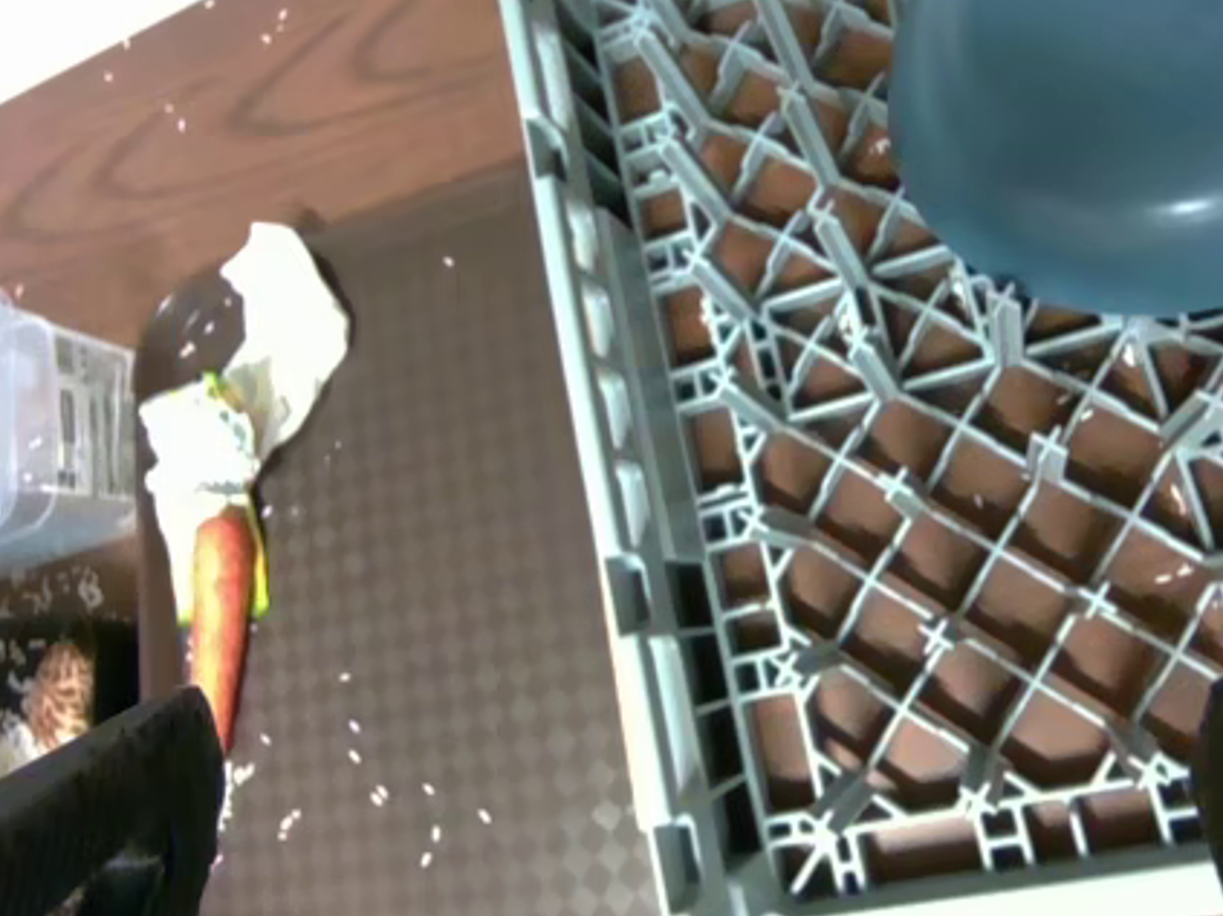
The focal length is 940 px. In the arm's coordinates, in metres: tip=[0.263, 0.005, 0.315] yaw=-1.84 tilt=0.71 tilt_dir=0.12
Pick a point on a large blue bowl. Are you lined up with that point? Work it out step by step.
Large blue bowl: at (1178, 96)
Spot straight below the gripper: (955, 660)
Error right in the image: about 0.088 m
Error up in the image: about 0.181 m
Image right, in the arm's axes = (cos(yaw), sin(yaw)) = (cos(-1.84), sin(-1.84)) = (-0.266, -0.964)
Image up, in the arm's axes = (-sin(yaw), cos(yaw)) = (0.964, -0.266)
Move = error right * image right + error up * image up = 0.088 * (-0.266, -0.964) + 0.181 * (0.964, -0.266) = (0.151, -0.133) m
New position = tip + move = (0.263, 0.005) + (0.151, -0.133) = (0.414, -0.128) m
Distance to move = sqrt(0.151^2 + (-0.133)^2) = 0.201 m
Lined up (within 0.02 m)? 0.201 >= 0.02, so no
